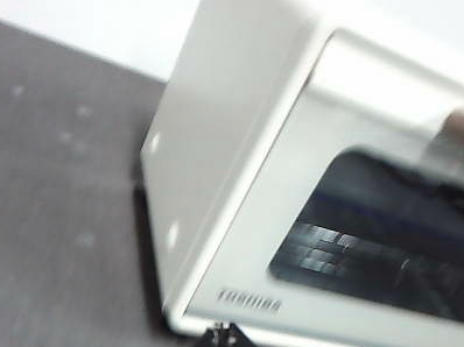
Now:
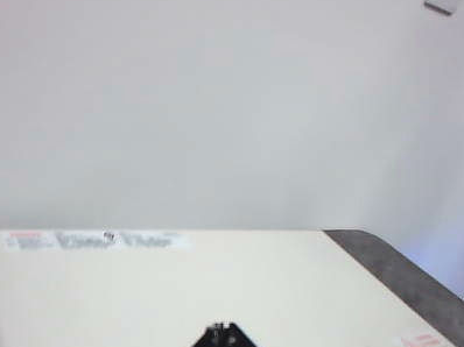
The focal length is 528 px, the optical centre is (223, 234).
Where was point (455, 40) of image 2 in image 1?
out of view
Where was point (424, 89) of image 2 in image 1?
out of view
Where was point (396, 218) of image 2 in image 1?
out of view
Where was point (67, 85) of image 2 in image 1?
out of view
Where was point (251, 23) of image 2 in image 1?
out of view
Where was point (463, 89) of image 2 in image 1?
out of view
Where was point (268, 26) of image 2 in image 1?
out of view
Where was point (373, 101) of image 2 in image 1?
out of view
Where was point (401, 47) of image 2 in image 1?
out of view
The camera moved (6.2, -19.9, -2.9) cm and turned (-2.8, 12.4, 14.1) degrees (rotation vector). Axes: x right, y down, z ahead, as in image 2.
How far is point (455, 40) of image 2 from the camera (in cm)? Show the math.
Match in image 1: out of view, so can't triangulate
Depth ≈ 93.0 cm
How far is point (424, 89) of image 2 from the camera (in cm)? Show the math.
Match in image 1: out of view, so can't triangulate
Depth ≈ 95.6 cm
